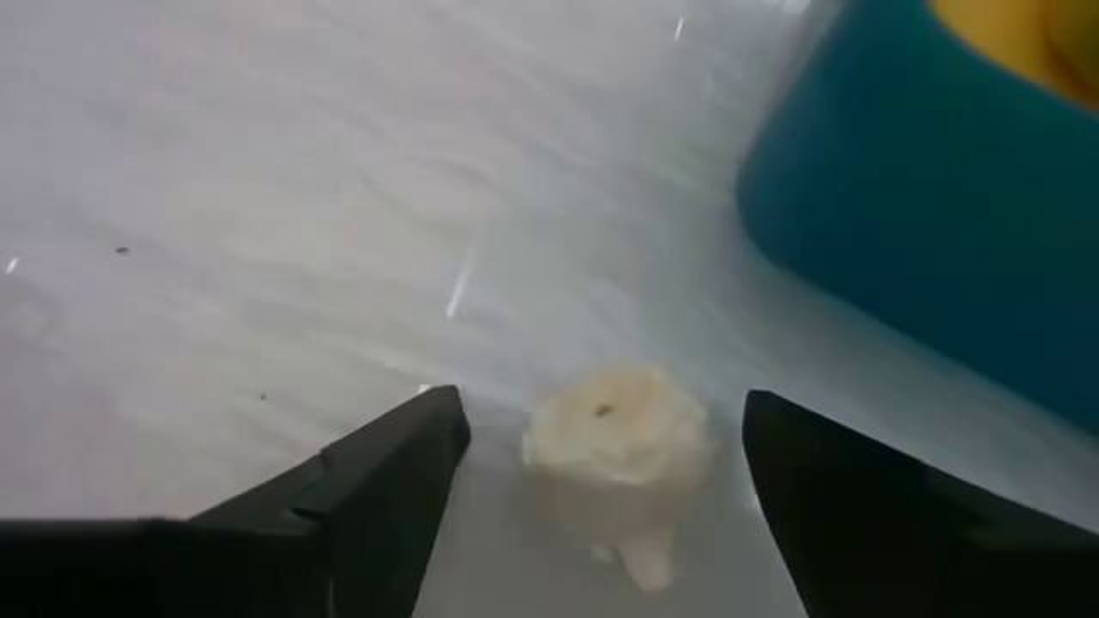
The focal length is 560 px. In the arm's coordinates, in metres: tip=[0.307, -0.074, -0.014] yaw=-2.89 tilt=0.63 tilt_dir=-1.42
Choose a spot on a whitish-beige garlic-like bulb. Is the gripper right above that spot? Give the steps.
Whitish-beige garlic-like bulb: pixel (613, 436)
Spot straight below the gripper: (606, 405)
Error right in the image ≈ -0.001 m
Error up in the image ≈ -0.006 m
Image right, in the arm's axes = (cos(yaw), sin(yaw)) = (cos(-2.89), sin(-2.89)) = (-0.969, -0.249)
Image up, in the arm's axes = (-sin(yaw), cos(yaw)) = (0.249, -0.969)
Move = error right · image right + error up · image up = -0.001 · (-0.969, -0.249) + (-0.006) · (0.249, -0.969) = (-0.001, 0.006) m
New position = tip + move = (0.307, -0.074) + (-0.001, 0.006) = (0.306, -0.068) m
Distance to move = √((-0.001)² + 0.006²) = 0.006 m
Lined up (within 0.02 m)? 0.006 < 0.02, so yes
